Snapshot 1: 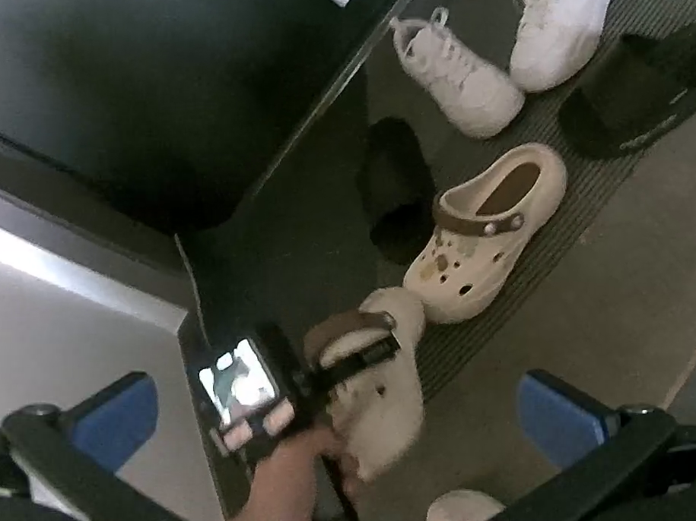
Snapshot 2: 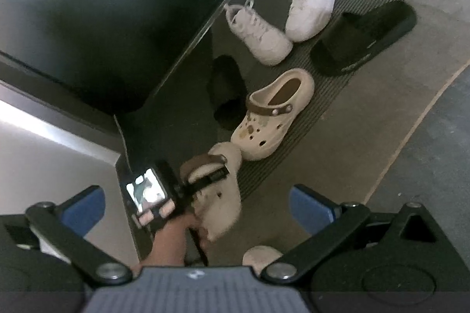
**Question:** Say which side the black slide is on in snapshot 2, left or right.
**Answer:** Right.

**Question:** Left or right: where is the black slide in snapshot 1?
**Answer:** Right.

